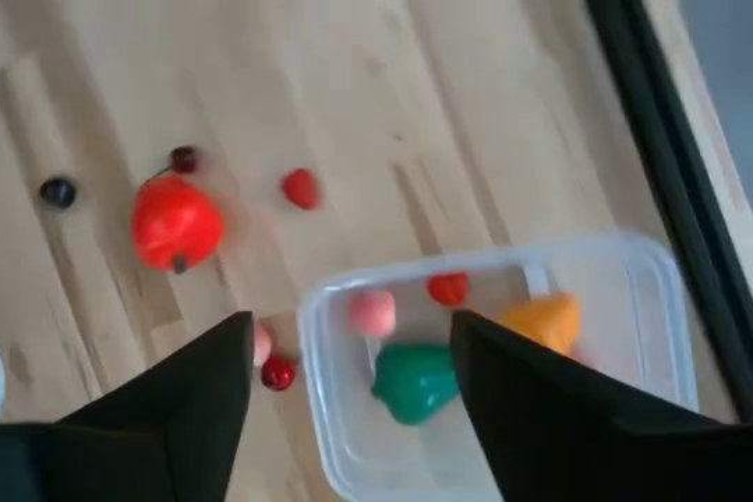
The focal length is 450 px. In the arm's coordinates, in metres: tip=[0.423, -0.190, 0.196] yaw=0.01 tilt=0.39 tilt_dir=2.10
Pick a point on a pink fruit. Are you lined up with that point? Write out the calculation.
Pink fruit: pixel (373, 307)
Going straight down, the gripper lands at: (392, 273)
Gap right in the picture: about -0.011 m
Gap up in the picture: about -0.019 m
Picture right, in the arm's axes = (cos(yaw), sin(yaw)) = (cos(0.01), sin(0.01)) = (1.000, 0.010)
Picture up, in the arm's axes = (-sin(yaw), cos(yaw)) = (-0.010, 1.000)
Move = gap right * picture right + gap up * picture up = -0.011 * (1.000, 0.010) + (-0.019) * (-0.010, 1.000) = (-0.011, -0.019) m
Goal = tip + move = (0.423, -0.190) + (-0.011, -0.019) = (0.412, -0.209) m
Length of the move = sqrt((-0.011)^2 + (-0.019)^2) = 0.022 m
Lined up (within 0.02 m)? 0.022 >= 0.02, so no
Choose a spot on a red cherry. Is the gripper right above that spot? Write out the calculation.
Red cherry: pixel (276, 370)
Going straight down, the gripper lands at: (392, 273)
Gap right in the picture: about -0.077 m
Gap up in the picture: about -0.065 m
Picture right, in the arm's axes = (cos(yaw), sin(yaw)) = (cos(0.01), sin(0.01)) = (1.000, 0.010)
Picture up, in the arm's axes = (-sin(yaw), cos(yaw)) = (-0.010, 1.000)
Move = gap right * picture right + gap up * picture up = -0.077 * (1.000, 0.010) + (-0.065) * (-0.010, 1.000) = (-0.076, -0.066) m
Goal = tip + move = (0.423, -0.190) + (-0.076, -0.066) = (0.347, -0.256) m
Length of the move = sqrt((-0.076)^2 + (-0.066)^2) = 0.101 m
Lined up (within 0.02 m)? 0.101 >= 0.02, so no
